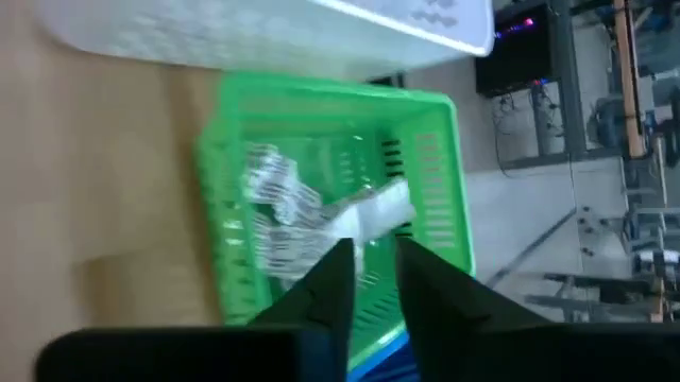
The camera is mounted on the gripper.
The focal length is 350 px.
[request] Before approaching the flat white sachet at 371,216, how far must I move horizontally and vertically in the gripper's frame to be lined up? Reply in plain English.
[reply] Move the gripper 2 mm to the right and 23 mm down.
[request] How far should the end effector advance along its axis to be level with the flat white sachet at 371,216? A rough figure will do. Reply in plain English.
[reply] 75 mm in the pointing direction.
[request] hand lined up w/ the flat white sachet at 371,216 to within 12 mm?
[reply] Nope
